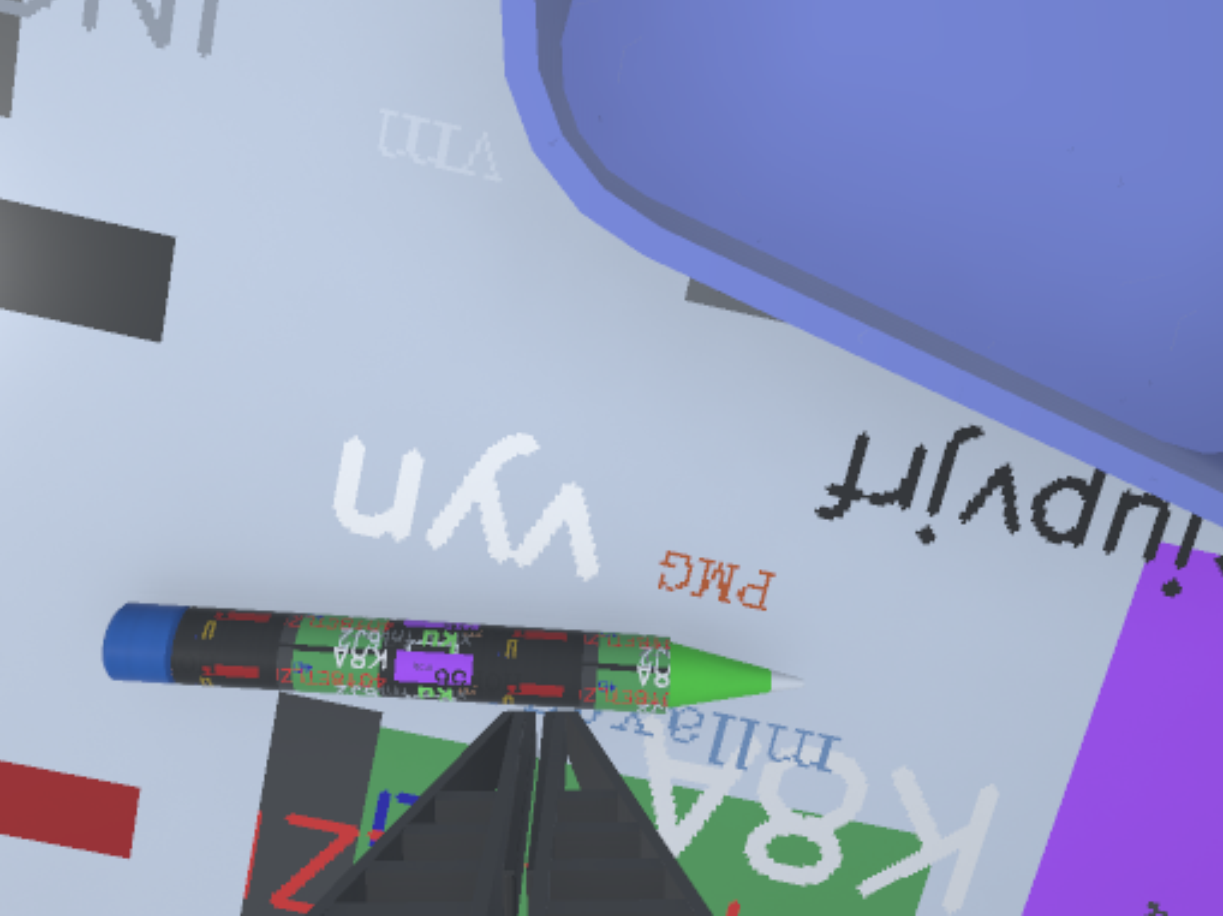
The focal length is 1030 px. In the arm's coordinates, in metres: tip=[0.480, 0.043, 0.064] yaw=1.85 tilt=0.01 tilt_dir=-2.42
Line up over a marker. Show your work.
Marker: at (421, 659)
Going straight down, the gripper lands at: (558, 588)
Error right in the image ≈ -0.023 m
Error up in the image ≈ -0.007 m
Image right, in the arm's axes = (cos(yaw), sin(yaw)) = (cos(1.85), sin(1.85)) = (-0.276, 0.961)
Image up, in the arm's axes = (-sin(yaw), cos(yaw)) = (-0.961, -0.276)
Move = error right · image right + error up · image up = -0.023 · (-0.276, 0.961) + (-0.007) · (-0.961, -0.276) = (0.013, -0.020) m
Target = tip + move = (0.480, 0.043) + (0.013, -0.020) = (0.493, 0.023) m
Distance to move = √(0.013² + (-0.020)²) = 0.024 m
Lined up to begin with (within 0.02 m)? 0.024 ≥ 0.02, so no
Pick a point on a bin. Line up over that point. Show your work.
Bin: at (1003, 94)
Going straight down, the gripper lands at: (558, 588)
Error right in the image ≈ 0.071 m
Error up in the image ≈ 0.084 m
Image right, in the arm's axes = (cos(yaw), sin(yaw)) = (cos(1.85), sin(1.85)) = (-0.276, 0.961)
Image up, in the arm's axes = (-sin(yaw), cos(yaw)) = (-0.961, -0.276)
Move = error right · image right + error up · image up = 0.071 · (-0.276, 0.961) + 0.084 · (-0.961, -0.276) = (-0.100, 0.045) m
Target = tip + move = (0.480, 0.043) + (-0.100, 0.045) = (0.380, 0.088) m
Distance to move = √((-0.100)² + 0.045²) = 0.110 m
Lined up to begin with (within 0.02 m)? 0.110 ≥ 0.02, so no
